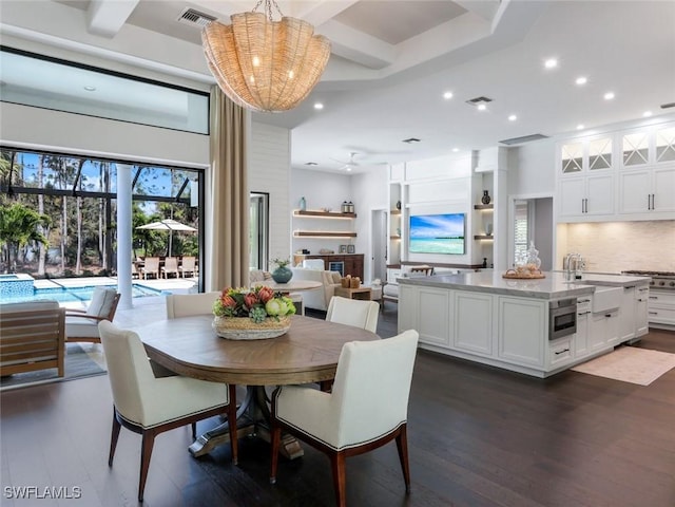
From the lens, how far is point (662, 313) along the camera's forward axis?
6.37 meters

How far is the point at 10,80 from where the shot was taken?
3.80m

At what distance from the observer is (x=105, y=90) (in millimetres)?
4324

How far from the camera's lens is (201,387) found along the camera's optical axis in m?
2.32

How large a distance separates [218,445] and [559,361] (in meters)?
3.22

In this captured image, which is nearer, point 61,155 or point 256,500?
point 256,500

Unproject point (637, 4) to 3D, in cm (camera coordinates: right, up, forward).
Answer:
(242, 201, 345)

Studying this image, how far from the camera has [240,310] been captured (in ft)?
8.36

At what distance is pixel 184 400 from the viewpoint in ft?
7.43

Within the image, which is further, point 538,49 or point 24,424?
point 538,49

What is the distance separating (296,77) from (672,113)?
6411mm

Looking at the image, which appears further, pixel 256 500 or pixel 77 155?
pixel 77 155

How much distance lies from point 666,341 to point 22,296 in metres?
8.63

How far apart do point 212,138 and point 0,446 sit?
137 inches

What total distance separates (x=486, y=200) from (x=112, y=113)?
723 centimetres

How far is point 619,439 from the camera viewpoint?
2.81 m

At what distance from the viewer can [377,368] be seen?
6.33ft

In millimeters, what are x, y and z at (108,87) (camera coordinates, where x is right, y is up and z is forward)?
(-2332, 1689, 4344)

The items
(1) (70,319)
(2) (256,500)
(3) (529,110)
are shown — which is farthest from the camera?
(3) (529,110)

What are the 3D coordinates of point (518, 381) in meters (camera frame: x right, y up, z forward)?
(1.68, -1.19, 3.96)

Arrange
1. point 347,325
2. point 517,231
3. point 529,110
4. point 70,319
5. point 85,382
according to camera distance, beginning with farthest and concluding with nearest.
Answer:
point 517,231, point 529,110, point 70,319, point 85,382, point 347,325

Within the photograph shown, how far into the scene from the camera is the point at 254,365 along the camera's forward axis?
6.48 ft

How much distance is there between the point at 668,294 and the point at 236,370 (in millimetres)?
6943
